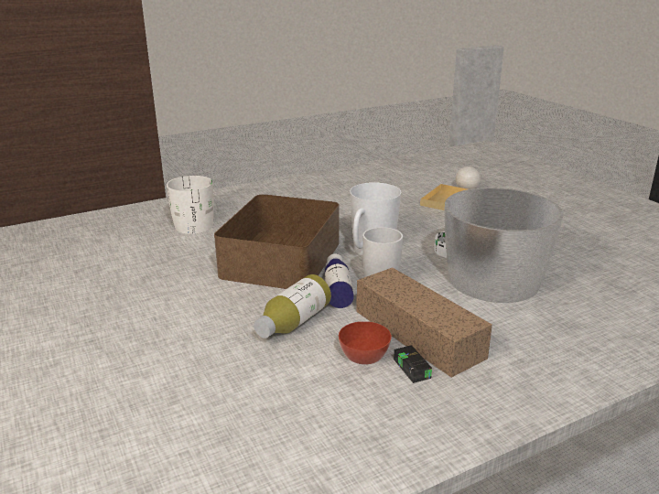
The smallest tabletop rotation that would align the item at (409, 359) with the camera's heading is 22°.
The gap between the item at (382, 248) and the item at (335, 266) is 2.5 centimetres.
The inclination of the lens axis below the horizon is 26°.
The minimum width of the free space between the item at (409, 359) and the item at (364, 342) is 0.8 centimetres.
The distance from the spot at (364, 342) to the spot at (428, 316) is 10.4 centimetres.
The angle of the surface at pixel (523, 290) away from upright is 10°.
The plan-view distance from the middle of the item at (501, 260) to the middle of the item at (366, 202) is 23.9 centimetres.
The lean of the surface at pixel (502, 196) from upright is 4°.
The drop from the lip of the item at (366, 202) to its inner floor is 11.5 centimetres.
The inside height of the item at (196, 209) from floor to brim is 9.0 centimetres.
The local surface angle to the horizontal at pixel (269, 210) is 90°.
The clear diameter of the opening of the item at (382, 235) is 6.1 centimetres.
